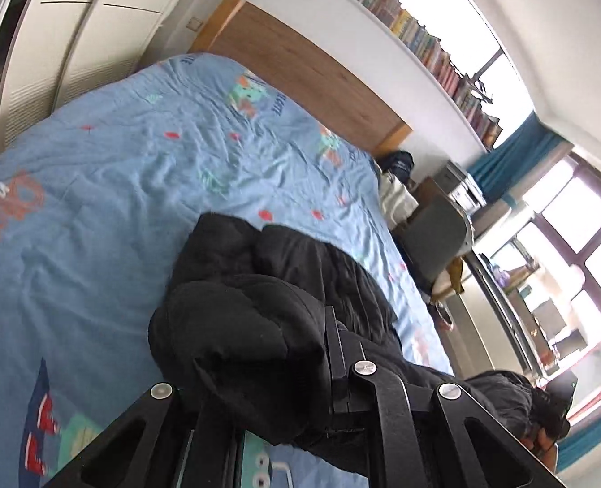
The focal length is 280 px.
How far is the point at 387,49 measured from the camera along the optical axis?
1.389 meters

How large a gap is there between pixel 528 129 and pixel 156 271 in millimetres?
2729

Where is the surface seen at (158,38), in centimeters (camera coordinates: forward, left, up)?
(120.4, 89.9, 128.9)

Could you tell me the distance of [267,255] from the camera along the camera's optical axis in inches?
16.88

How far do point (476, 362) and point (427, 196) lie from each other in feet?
4.412

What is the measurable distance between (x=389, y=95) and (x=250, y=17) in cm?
102.6

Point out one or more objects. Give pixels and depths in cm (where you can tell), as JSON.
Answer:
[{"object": "puffy black quilted jacket", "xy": [253, 332]}, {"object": "blue cartoon-print bedspread", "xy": [119, 187], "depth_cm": 42.2}]

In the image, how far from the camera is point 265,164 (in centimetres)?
90.1

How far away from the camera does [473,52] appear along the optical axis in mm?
1410

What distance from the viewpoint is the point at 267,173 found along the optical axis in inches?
33.95

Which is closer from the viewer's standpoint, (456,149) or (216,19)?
(216,19)

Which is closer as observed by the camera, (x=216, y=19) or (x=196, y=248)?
(x=196, y=248)

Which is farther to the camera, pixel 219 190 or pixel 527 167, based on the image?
pixel 527 167

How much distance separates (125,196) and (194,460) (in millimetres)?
495

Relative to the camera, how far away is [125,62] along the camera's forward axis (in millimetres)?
1003

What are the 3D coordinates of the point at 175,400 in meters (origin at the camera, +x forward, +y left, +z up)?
(0.063, 0.036, -0.045)

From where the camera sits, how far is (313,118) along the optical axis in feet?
4.935

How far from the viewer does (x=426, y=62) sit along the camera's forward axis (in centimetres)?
144.4
